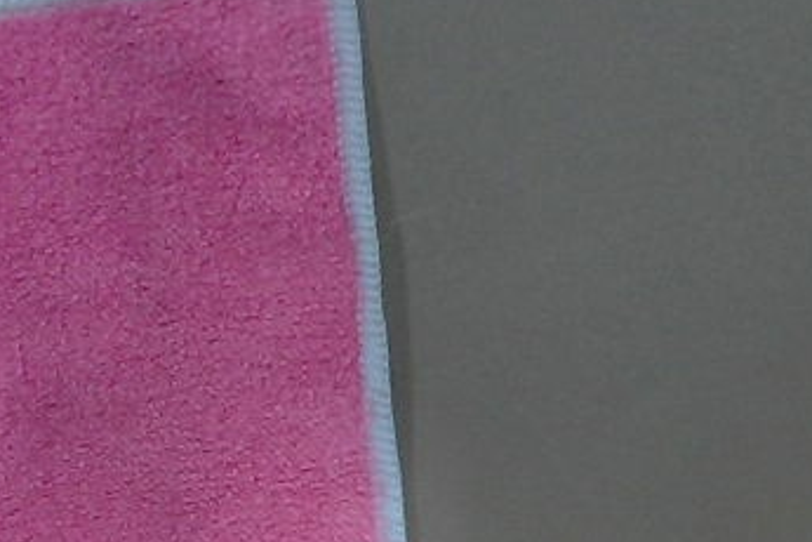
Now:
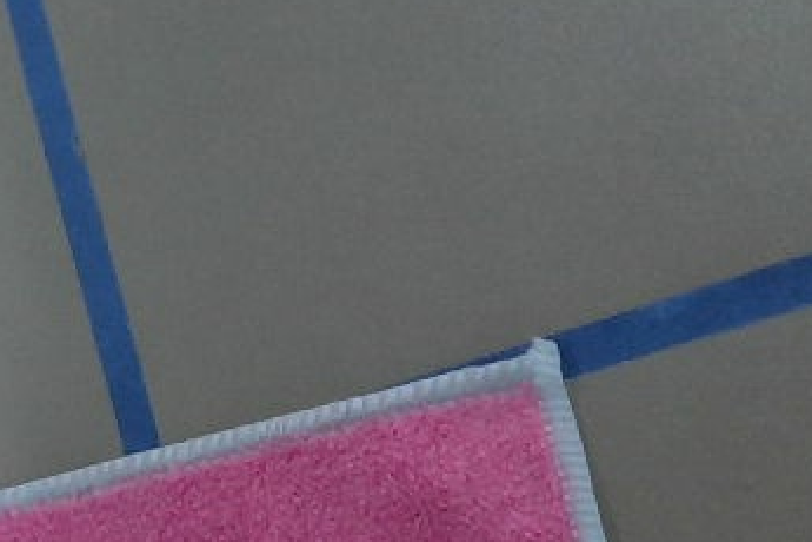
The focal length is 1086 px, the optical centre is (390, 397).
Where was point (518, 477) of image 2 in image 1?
[294, 57]
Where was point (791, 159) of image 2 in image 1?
out of view
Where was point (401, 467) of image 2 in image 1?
[186, 37]
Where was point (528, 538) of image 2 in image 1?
[294, 116]
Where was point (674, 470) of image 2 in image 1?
[438, 67]
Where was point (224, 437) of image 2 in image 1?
out of view
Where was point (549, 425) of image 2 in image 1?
[331, 11]
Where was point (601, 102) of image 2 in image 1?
out of view
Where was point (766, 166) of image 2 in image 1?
out of view
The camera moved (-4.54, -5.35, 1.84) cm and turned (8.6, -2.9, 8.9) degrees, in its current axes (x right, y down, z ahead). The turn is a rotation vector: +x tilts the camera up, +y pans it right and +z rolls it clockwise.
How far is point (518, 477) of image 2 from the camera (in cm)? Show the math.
In image 1: (294, 57)
Lens distortion: small
With the camera's turn undone = (294, 57) rotated by (-8.6, 2.9, -8.9) degrees = (314, 243)
Parallax in y = 243 − 477 = -234 px
Pixels from centre = 243 − 397 = -154 px
Depth = (focal length × move down − pixels from centre × move ahead) ÷ parallax = (1086 × (-5.35) − (-154) × 1.84) ÷ (-234) = (-5810.1 − (-283.36)) ÷ (-234) = -5526.74 ÷ (-234) = 23.6 cm
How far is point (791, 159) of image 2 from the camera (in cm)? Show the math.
In image 1: out of view, so can't triangulate
Depth ≈ 22.4 cm
